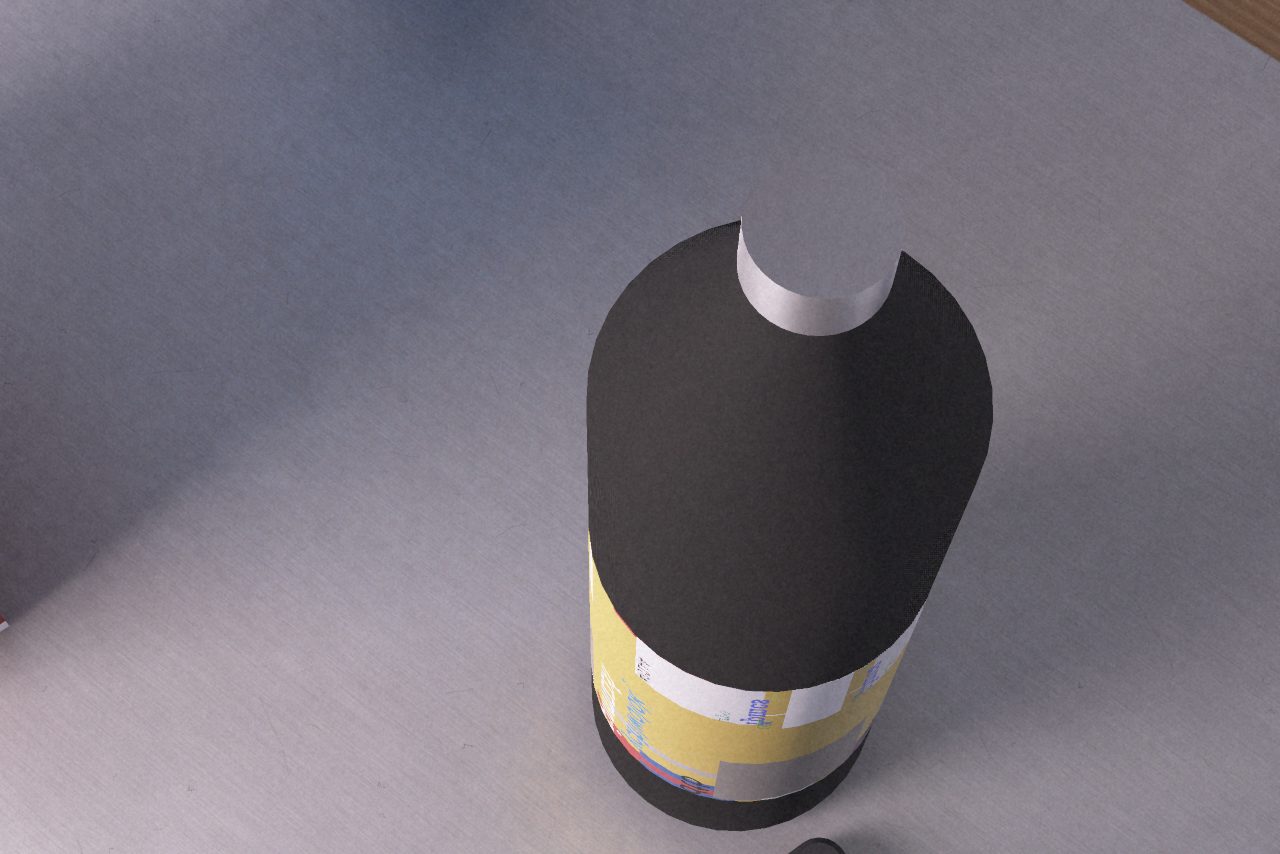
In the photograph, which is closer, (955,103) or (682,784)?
(682,784)

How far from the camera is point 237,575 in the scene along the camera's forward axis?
27.64 inches

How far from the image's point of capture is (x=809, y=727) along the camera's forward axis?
56.8 centimetres

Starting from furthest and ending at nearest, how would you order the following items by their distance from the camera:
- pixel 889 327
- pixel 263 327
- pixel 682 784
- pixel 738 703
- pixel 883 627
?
pixel 263 327, pixel 682 784, pixel 738 703, pixel 883 627, pixel 889 327

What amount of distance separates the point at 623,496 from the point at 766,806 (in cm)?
20.9

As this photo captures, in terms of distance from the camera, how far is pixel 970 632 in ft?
2.291

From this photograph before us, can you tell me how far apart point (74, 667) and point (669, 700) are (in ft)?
0.738

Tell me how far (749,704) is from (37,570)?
273 mm

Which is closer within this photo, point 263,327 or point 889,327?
point 889,327

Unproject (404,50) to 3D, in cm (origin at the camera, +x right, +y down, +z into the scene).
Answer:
(-8.3, -13.3, 77.8)

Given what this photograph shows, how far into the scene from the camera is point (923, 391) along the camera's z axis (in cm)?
44.1

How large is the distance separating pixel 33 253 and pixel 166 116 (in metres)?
0.067

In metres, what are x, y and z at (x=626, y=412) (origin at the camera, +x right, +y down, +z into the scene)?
(-0.003, -0.003, 0.459)

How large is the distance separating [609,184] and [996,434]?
15.8 centimetres

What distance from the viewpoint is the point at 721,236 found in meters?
0.456

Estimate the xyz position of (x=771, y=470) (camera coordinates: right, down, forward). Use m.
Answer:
(0.026, 0.009, 0.438)

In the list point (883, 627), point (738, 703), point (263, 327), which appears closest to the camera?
point (883, 627)

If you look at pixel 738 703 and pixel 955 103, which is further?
pixel 955 103

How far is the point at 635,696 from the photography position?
0.582m

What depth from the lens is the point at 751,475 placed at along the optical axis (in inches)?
17.34

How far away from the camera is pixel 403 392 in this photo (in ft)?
2.387

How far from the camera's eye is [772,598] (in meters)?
0.465

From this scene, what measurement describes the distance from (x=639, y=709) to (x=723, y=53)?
283 mm
